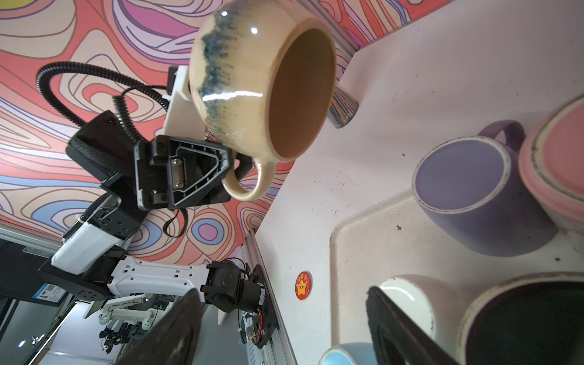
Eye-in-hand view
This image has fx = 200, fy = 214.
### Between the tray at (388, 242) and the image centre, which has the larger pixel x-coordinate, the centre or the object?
The object

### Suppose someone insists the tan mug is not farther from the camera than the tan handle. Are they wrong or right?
Right

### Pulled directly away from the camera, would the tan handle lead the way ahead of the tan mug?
Yes

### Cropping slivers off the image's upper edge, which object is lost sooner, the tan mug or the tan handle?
The tan mug

